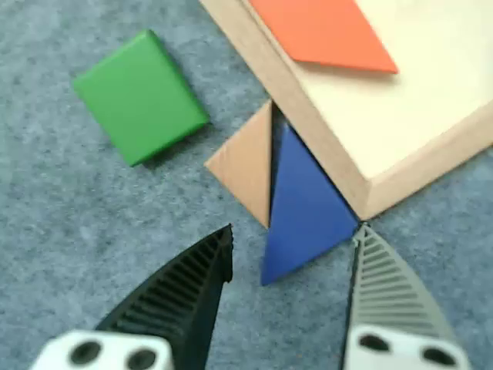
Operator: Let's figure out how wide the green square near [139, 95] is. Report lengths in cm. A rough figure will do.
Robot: 3 cm or so.
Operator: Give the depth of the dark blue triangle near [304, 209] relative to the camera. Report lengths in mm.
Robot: 129 mm.
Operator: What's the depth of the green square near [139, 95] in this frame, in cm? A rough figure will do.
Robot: About 12 cm from the camera.
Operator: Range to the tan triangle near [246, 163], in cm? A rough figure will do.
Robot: Somewhere near 13 cm.
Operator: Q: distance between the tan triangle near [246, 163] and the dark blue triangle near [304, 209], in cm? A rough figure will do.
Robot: 3 cm
